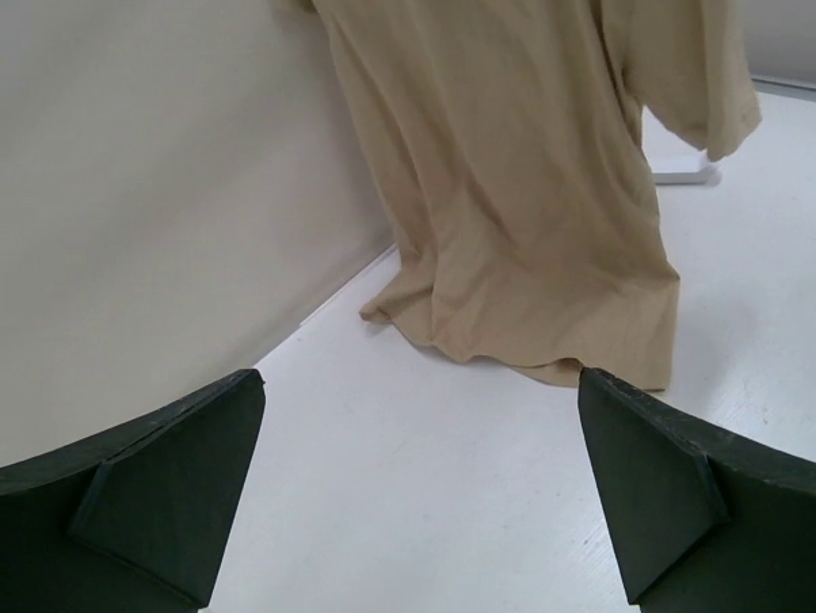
the tan short-sleeved fabric t-shirt seen at (x=498, y=101) ahead of fingertips along the gripper's axis: 0.405 metres
the tan short-sleeved fabric t-shirt seen at (x=498, y=101) offset left or right of the gripper: right 0.066 metres
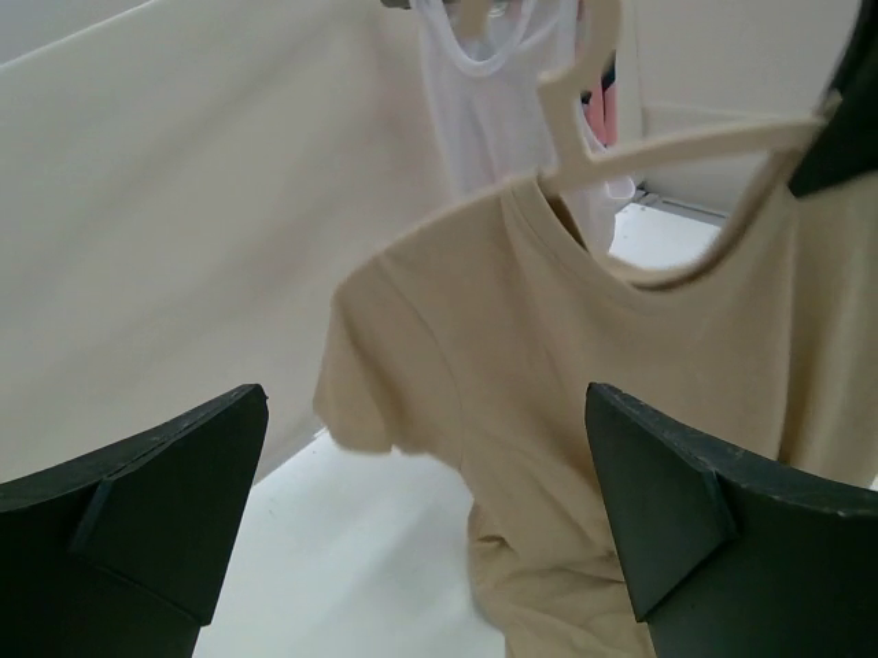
the t-shirt seen at (x=471, y=336) ahead of fingertips along the gripper's axis: 0.163 metres
the t-shirt seen at (x=471, y=336) offset left or right of the gripper: right 0.027 metres
